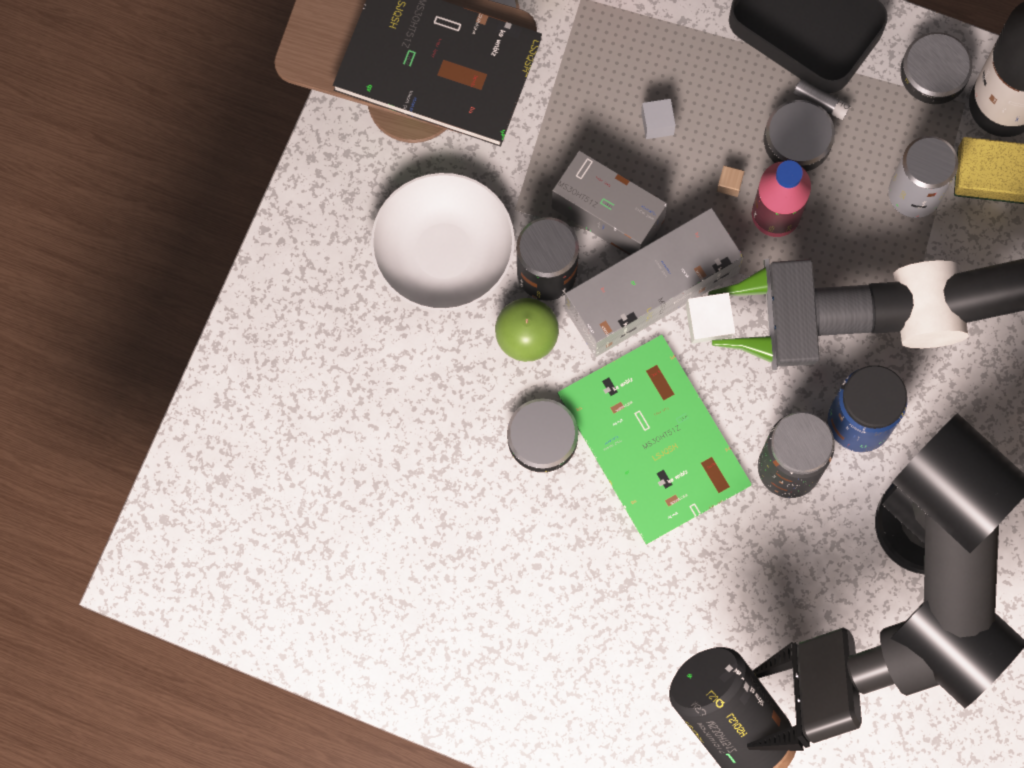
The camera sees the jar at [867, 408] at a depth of 2.7m.
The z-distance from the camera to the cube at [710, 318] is 2.7m.
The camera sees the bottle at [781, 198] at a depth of 2.7m.
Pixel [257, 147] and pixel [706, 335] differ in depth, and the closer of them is pixel [706, 335].
